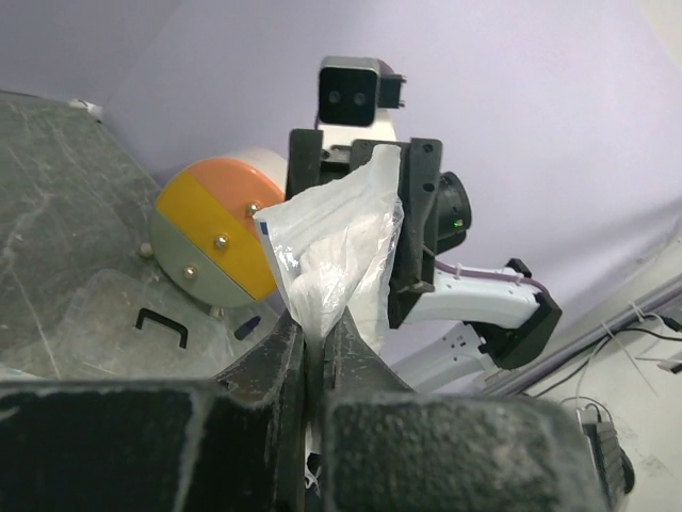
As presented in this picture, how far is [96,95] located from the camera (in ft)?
2.826

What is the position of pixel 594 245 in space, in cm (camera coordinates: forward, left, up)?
(78.3, -48.1, 2.4)

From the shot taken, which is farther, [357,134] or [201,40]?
[201,40]

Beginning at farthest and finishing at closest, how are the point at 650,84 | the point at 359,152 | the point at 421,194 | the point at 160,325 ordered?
the point at 650,84 > the point at 160,325 > the point at 359,152 > the point at 421,194

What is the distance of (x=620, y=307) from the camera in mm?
811

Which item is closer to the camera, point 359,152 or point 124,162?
point 359,152

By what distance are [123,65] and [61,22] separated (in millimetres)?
170

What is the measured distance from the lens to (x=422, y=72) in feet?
2.476

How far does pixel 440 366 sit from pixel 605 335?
0.450 metres

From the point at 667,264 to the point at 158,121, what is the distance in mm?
1056

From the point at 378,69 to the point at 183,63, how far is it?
709 millimetres

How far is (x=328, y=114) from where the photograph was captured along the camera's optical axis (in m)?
0.297

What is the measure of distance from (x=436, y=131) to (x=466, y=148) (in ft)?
0.211

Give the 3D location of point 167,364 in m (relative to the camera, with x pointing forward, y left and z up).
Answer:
(0.585, 0.242, -0.148)

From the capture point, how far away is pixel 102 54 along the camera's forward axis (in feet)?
2.571

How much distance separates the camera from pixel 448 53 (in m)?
0.739

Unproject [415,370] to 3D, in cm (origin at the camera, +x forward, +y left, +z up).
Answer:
(57.5, -10.4, -15.4)

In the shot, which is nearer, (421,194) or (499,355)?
(421,194)

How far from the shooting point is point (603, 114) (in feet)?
2.355

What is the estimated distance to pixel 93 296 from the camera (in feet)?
1.850

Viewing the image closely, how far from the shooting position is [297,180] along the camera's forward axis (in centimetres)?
25.4

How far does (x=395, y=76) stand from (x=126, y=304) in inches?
19.86

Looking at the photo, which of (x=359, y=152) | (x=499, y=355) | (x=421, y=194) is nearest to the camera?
(x=421, y=194)
